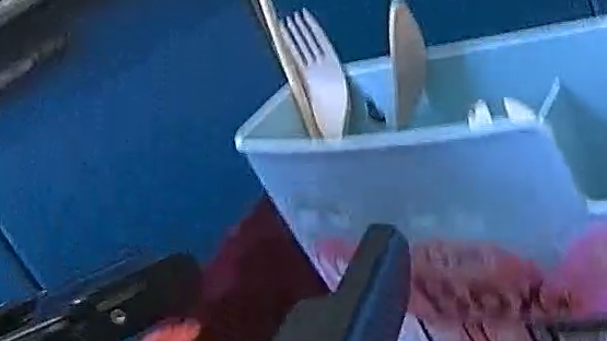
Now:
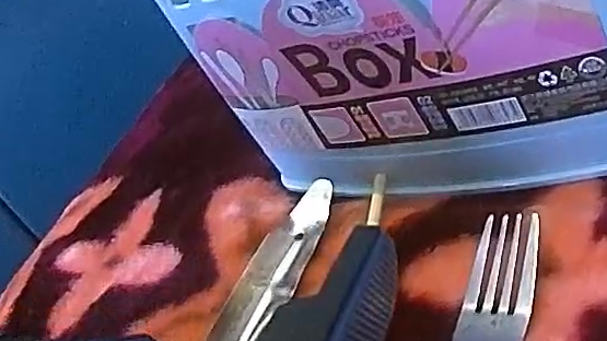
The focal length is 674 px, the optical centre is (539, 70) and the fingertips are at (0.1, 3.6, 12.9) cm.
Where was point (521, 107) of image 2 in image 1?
out of view
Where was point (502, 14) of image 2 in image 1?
out of view
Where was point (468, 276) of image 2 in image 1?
out of view
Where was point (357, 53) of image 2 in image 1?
[483, 289]
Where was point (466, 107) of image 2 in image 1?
[576, 337]
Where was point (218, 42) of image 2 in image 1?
[340, 254]
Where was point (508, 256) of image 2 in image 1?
out of view
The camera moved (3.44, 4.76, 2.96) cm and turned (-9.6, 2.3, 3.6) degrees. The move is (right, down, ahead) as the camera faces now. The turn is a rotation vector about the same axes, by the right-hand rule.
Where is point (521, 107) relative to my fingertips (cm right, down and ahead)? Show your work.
Match in image 1: out of view, so can't triangulate
Depth: about 22.6 cm
Right of the camera = (x - centre x) * depth / focal length = (521 - 539) * 22.6 / 674 = -0.6 cm
Down from the camera = (y - centre y) * depth / focal length = (107 - 70) * 22.6 / 674 = 1.2 cm
Offset = (right, down, depth) - fingertips = (-0.6, 1.2, 22.6) - (0.1, 3.6, 12.9) = (-0.7, -2.4, 9.7) cm
Would the fingertips close on that exact spot? no
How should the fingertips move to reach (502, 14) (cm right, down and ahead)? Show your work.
Match in image 1: out of view, so can't triangulate
Depth: about 20.2 cm
Right of the camera = (x - centre x) * depth / focal length = (502 - 539) * 20.2 / 674 = -1.1 cm
Down from the camera = (y - centre y) * depth / focal length = (14 - 70) * 20.2 / 674 = -1.7 cm
Offset = (right, down, depth) - fingertips = (-1.1, -1.7, 20.2) - (0.1, 3.6, 12.9) = (-1.2, -5.3, 7.3) cm
Would the fingertips close on that exact spot? no
